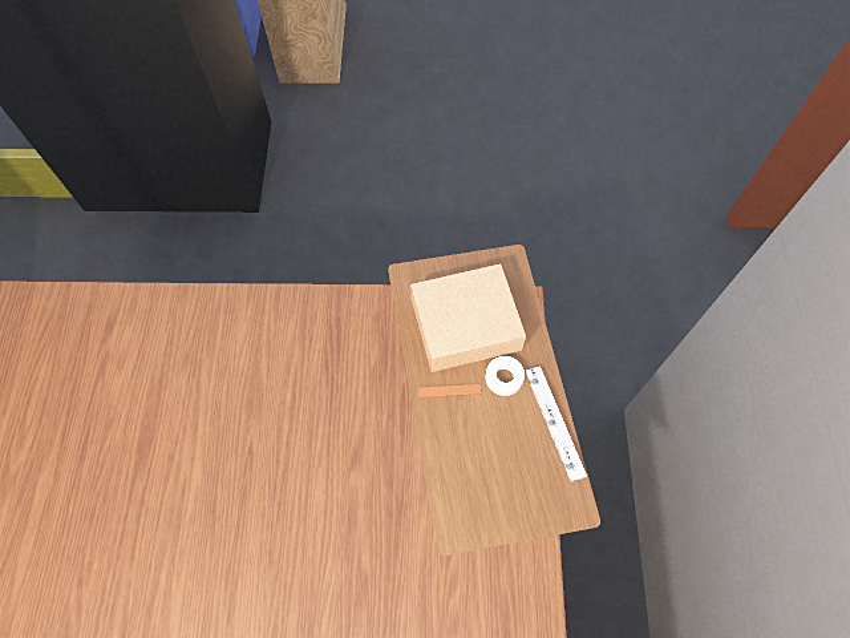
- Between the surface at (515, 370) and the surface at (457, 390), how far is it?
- Approx. 10.4 centimeters.
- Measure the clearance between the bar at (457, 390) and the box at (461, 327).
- Approx. 2.7 centimeters.
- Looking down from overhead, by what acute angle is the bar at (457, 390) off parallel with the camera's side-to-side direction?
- Approx. 3 deg.
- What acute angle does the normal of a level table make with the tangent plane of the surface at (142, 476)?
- Approx. 90 deg.
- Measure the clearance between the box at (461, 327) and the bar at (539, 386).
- Approx. 4.1 centimeters.
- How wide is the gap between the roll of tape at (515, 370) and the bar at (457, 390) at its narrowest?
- Approx. 1.2 centimeters.
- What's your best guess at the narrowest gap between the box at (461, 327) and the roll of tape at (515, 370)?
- Approx. 0.9 centimeters.
